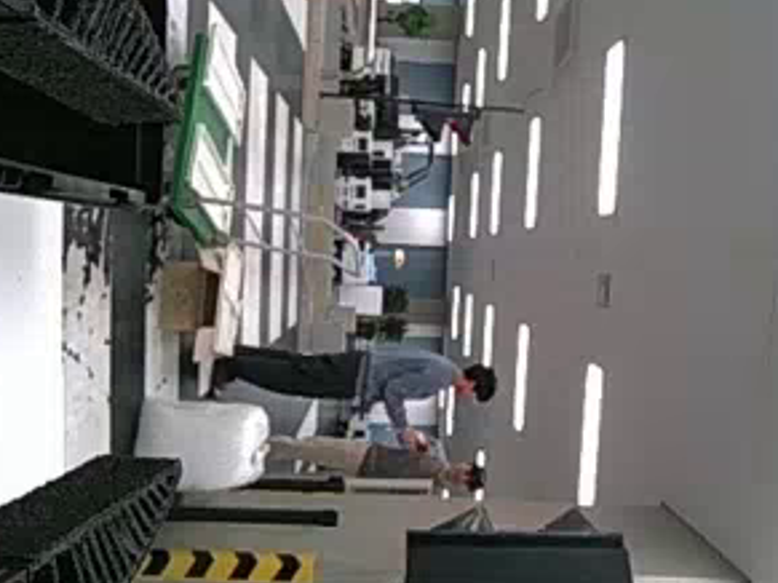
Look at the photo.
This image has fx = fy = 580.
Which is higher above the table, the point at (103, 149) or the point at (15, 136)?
The point at (103, 149)
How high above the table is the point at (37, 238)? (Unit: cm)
0.0 centimetres
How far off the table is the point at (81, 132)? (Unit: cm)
8.5 centimetres
